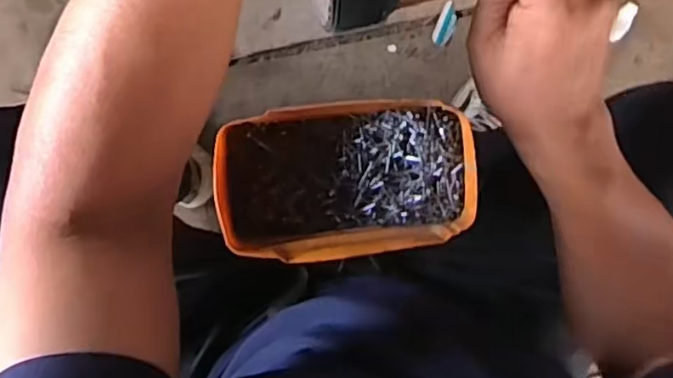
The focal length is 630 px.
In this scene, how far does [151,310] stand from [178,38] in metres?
0.139

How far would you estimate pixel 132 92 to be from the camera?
0.974ft

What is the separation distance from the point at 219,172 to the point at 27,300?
0.217 metres

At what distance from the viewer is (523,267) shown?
564 millimetres

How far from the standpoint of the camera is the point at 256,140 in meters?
0.538

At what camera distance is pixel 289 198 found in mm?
553

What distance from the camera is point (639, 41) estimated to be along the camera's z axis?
0.946 meters

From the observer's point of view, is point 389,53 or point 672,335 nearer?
point 672,335

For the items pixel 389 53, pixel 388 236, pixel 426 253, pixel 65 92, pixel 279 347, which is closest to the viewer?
pixel 65 92

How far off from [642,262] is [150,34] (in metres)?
0.318

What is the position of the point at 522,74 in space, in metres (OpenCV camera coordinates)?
(0.104, -0.064, 0.352)

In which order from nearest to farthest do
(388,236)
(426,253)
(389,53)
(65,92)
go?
(65,92) → (388,236) → (426,253) → (389,53)

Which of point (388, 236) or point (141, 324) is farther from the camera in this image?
point (388, 236)

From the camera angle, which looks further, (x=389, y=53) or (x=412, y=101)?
(x=389, y=53)

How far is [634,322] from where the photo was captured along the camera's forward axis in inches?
16.35

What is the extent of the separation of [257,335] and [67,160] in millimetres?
248

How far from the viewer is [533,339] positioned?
0.566 m

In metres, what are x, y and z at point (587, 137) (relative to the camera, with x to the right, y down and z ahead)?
(0.151, -0.031, 0.379)

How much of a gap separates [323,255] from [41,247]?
0.825 feet

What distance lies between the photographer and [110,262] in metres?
0.312

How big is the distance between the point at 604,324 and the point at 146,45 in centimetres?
33.9

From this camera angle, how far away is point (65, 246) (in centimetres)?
31.1

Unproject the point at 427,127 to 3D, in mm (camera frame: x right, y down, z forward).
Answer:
(79, -53, 548)
